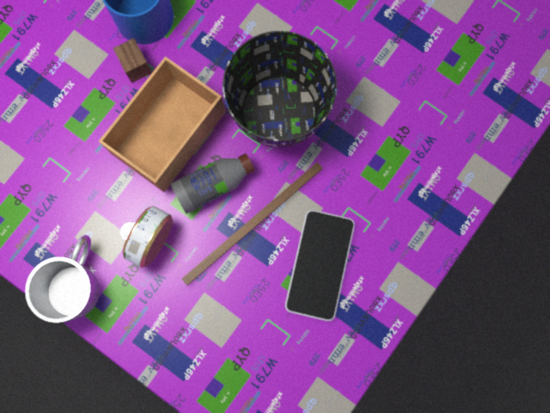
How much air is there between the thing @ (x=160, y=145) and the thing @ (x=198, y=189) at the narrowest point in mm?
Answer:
6
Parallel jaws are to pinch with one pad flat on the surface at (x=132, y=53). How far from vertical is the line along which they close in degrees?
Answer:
0
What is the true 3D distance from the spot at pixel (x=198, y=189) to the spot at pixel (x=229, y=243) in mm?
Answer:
93
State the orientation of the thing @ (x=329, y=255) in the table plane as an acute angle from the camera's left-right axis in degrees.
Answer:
77
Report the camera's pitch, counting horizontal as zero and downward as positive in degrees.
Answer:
81
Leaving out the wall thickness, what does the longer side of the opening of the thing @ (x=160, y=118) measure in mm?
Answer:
146
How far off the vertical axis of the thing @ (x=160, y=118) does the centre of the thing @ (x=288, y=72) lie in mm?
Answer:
170
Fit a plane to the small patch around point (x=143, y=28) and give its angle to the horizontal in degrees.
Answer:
90
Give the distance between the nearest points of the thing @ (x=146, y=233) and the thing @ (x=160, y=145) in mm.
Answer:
28
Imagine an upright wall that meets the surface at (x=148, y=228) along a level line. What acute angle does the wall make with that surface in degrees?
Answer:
77
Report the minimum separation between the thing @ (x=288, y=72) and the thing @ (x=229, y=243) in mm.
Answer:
38
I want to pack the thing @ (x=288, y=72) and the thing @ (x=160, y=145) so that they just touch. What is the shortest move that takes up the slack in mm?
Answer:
10
